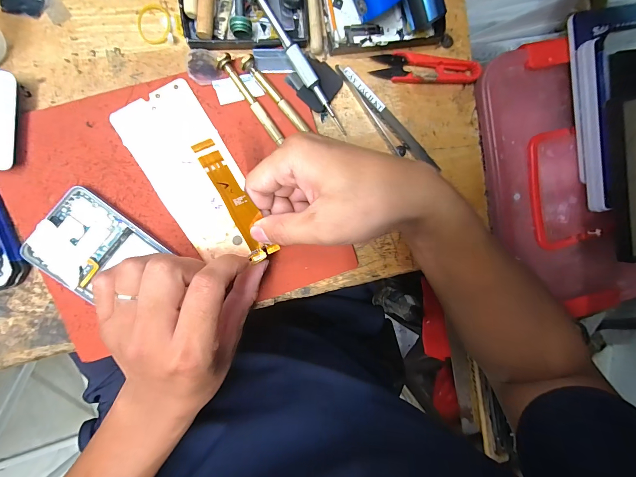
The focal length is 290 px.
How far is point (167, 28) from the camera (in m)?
0.225
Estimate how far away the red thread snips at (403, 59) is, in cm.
26.0
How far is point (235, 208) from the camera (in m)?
0.206
